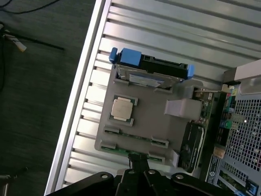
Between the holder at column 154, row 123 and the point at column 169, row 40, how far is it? The distance separating the point at column 169, row 40 and the holder at column 154, row 123 is roughly 20.1 centimeters.
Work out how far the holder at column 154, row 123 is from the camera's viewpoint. Along the camera's viewing axis, the holder at column 154, row 123 is 36.9 centimeters out.
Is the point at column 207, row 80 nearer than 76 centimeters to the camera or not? Yes
